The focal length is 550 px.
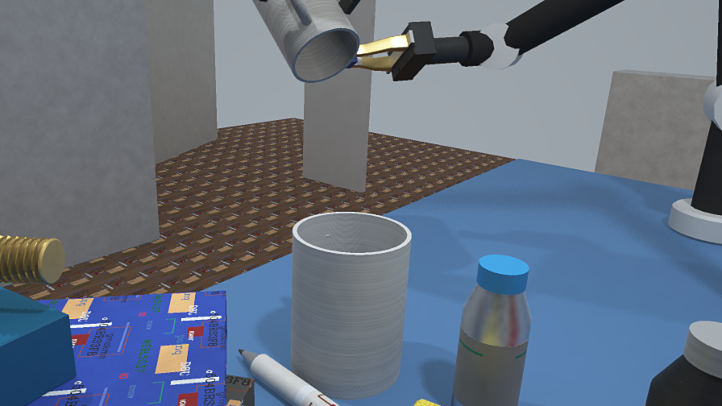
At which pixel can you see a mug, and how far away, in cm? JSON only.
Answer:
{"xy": [348, 302], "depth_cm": 35.2}

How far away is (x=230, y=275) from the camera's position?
2473 millimetres

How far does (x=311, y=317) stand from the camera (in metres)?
0.36

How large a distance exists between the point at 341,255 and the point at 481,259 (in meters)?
0.09

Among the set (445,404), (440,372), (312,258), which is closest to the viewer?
(312,258)

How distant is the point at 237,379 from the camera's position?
0.33m

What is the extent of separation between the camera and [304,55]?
21.33 inches

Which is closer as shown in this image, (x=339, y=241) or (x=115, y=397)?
(x=115, y=397)

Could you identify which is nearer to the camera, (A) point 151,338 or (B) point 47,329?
(B) point 47,329

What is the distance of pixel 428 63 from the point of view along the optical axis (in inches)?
35.94

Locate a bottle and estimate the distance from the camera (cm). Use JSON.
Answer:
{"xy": [493, 335], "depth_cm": 32.8}

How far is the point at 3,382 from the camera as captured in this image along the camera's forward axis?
0.713 feet

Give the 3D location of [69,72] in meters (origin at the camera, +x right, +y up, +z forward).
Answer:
(-1.207, 0.539, 2.275)

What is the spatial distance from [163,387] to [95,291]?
2.28 m

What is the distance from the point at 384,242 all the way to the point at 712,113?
0.51 m

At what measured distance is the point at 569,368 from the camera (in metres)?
0.42

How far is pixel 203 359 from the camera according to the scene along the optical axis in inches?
10.47

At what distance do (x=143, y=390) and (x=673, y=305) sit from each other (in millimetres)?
495

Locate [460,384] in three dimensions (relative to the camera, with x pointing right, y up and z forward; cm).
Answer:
(6.4, -11.6, 35.2)
